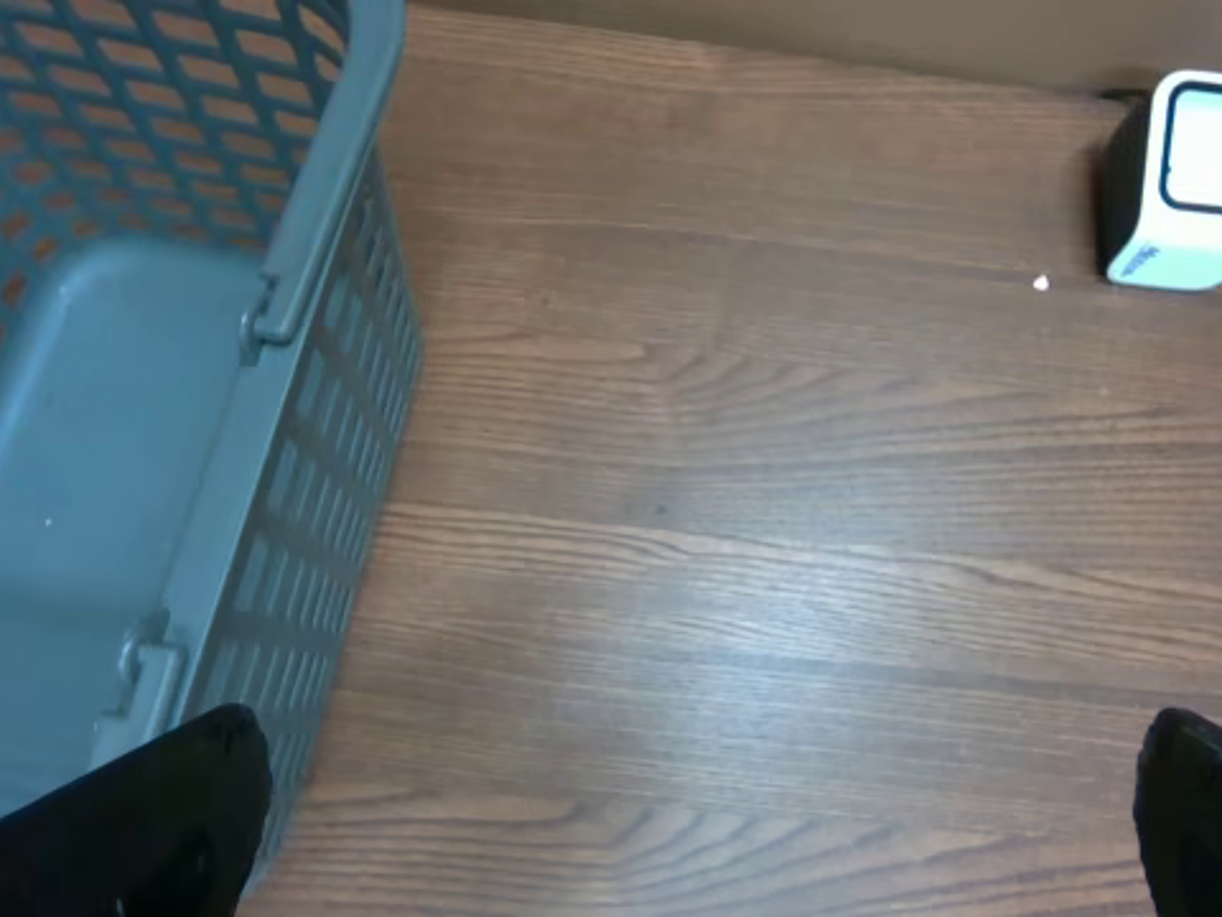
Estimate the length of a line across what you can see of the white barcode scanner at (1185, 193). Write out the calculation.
Physical size ~ 14.3 cm
Endpoints: (1175, 289), (1198, 72)
Apparent size = sqrt((1198 - 1175)**2 + (289 - 72)**2) = 218 px
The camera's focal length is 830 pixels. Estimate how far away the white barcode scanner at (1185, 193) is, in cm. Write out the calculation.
Depth = focal length * physical size / apparent size = 830 * 14.3 / 218 = 54.4 cm
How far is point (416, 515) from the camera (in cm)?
51.0
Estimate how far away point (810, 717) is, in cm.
49.6
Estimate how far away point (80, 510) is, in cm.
49.0
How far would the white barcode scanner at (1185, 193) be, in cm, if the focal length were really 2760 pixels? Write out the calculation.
Depth = focal length * physical size / apparent size = 2760 * 14.3 / 218 = 181.0 cm
